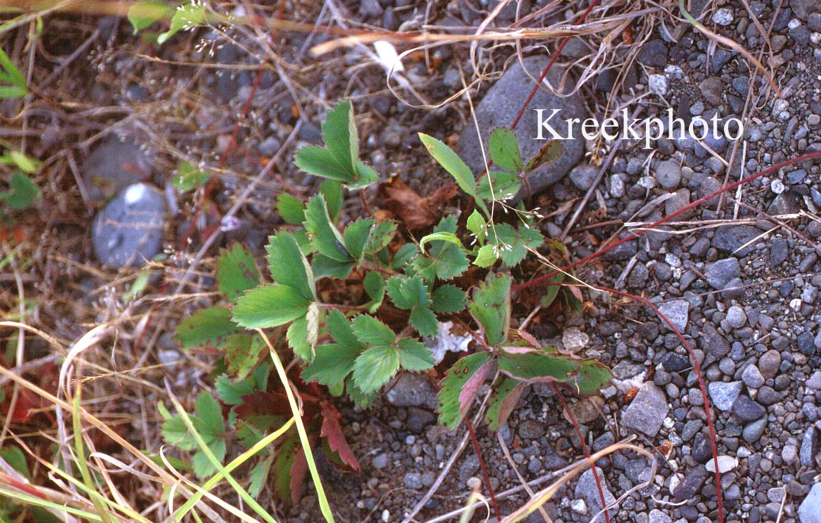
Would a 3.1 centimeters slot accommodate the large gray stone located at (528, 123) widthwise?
No.
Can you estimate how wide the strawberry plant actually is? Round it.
18 centimeters.
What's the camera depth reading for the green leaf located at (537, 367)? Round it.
42 centimeters.
